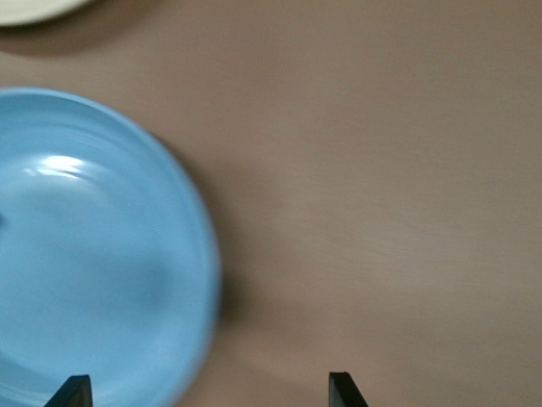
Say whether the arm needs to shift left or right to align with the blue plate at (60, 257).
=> Left.
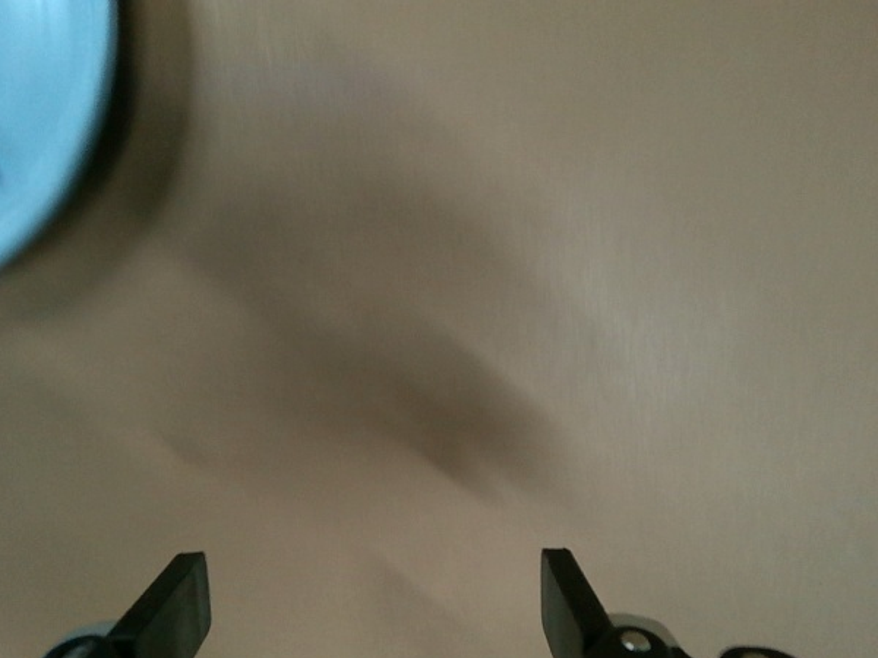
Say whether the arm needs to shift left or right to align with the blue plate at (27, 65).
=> Left.
